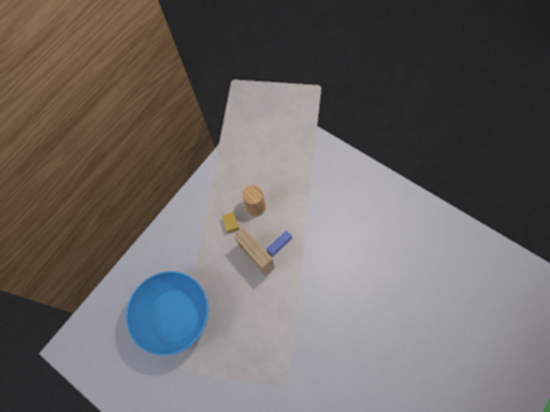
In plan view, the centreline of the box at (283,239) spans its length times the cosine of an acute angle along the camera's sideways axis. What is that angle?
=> around 44°
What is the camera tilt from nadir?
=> around 22°
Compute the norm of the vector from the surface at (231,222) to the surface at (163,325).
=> around 9 inches
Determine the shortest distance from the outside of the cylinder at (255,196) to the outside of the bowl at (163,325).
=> around 7 inches
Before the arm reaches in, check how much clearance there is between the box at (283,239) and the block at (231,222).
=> around 3 inches
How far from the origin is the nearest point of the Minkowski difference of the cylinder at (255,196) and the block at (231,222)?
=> around 1 inch
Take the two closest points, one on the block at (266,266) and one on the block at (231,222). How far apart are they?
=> around 1 inch
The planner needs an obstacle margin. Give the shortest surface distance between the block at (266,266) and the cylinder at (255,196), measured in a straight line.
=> around 2 inches
